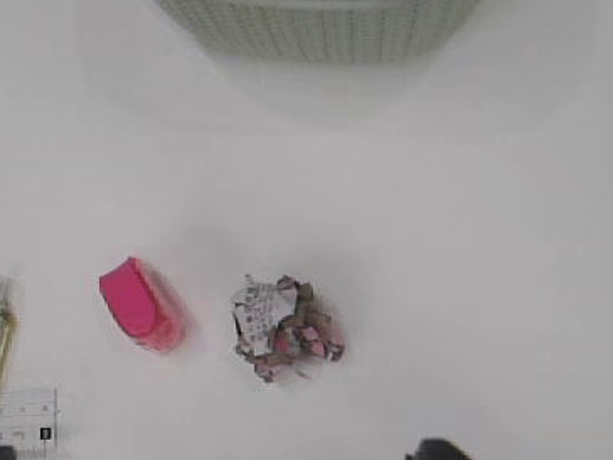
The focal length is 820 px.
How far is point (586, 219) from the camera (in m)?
0.332
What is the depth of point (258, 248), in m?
0.355
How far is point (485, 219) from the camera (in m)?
0.339
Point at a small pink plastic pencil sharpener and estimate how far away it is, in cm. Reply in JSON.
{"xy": [143, 312], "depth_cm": 32.3}
